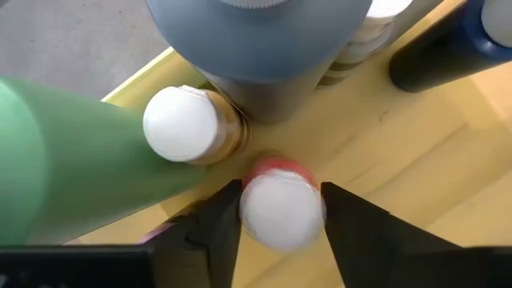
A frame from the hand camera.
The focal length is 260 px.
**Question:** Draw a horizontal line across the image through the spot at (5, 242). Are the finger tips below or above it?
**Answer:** above

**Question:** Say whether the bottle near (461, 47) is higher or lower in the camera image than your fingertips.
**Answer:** higher

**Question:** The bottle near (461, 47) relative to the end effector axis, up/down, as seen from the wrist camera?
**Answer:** up: 5.8 centimetres

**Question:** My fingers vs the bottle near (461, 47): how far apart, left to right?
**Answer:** right: 8.0 centimetres

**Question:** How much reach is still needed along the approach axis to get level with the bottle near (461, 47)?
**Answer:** about 2.6 centimetres

